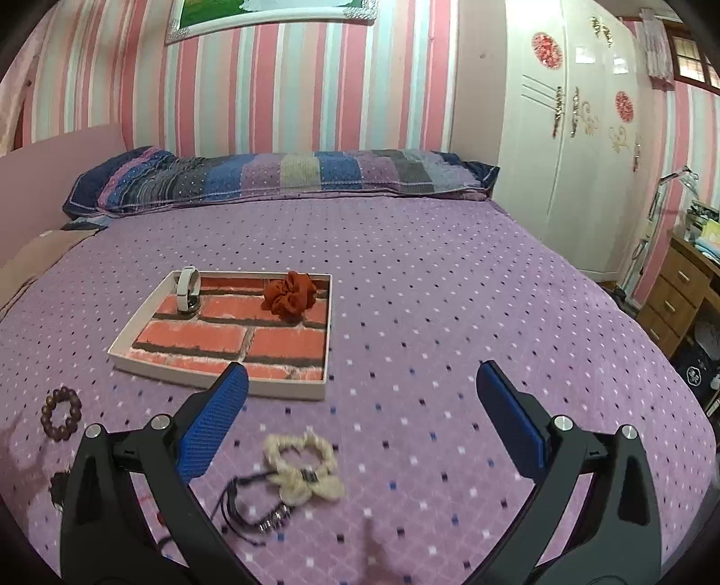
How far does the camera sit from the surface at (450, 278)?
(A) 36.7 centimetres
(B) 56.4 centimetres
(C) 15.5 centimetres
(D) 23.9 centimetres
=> B
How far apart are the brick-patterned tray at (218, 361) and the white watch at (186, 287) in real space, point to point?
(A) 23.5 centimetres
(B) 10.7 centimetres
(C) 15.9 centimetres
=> C
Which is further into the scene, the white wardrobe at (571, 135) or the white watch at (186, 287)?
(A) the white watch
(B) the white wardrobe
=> B
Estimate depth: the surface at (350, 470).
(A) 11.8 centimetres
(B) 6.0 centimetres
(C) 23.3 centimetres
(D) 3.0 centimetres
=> C
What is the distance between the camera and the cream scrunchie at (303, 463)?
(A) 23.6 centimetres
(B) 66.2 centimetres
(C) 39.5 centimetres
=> A
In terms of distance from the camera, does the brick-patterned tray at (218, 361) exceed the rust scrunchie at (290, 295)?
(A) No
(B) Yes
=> A
